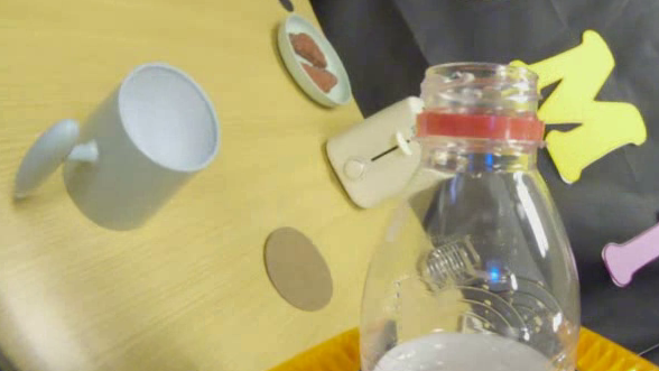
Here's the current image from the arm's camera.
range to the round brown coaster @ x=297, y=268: 36.1 centimeters
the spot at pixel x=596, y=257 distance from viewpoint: 74.3 centimeters
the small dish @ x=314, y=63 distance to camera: 67.7 centimeters
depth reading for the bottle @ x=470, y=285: 7.3 centimeters
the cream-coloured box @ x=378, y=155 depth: 50.2 centimeters
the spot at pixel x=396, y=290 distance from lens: 8.5 centimeters
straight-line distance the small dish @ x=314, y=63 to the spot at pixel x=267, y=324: 55.4 centimeters
